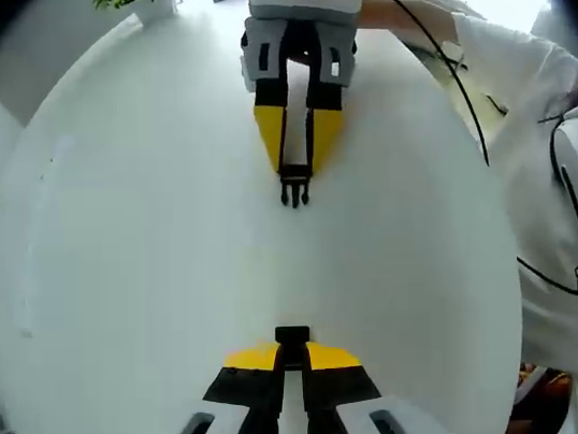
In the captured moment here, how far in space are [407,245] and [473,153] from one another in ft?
0.519

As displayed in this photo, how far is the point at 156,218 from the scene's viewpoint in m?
0.162

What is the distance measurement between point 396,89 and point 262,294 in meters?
0.264

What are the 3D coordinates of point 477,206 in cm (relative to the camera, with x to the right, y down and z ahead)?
(17.9, -1.5, 16.1)

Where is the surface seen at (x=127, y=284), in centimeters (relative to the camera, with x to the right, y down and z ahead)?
(-12.9, 5.0, 14.2)

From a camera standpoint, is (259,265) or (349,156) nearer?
(259,265)

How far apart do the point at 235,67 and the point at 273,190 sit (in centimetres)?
19.6

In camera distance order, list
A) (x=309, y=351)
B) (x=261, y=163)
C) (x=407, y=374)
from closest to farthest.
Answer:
(x=309, y=351)
(x=407, y=374)
(x=261, y=163)

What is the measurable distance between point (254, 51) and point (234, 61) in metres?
0.147

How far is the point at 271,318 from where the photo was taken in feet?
0.439

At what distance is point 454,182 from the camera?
171 millimetres

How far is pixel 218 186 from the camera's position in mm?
171

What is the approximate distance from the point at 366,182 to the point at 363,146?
0.119 feet

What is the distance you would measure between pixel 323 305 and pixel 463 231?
13.7 centimetres

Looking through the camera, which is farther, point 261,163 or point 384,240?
point 261,163

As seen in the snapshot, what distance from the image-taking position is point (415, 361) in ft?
0.385

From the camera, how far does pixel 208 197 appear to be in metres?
0.167

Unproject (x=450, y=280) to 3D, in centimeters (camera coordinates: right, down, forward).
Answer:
(12.5, 4.6, 13.8)

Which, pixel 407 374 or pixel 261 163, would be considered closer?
pixel 407 374

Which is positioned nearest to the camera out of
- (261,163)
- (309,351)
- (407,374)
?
(309,351)

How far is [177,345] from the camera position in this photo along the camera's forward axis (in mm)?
126

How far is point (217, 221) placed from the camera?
0.159 meters

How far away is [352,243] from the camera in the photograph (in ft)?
0.496
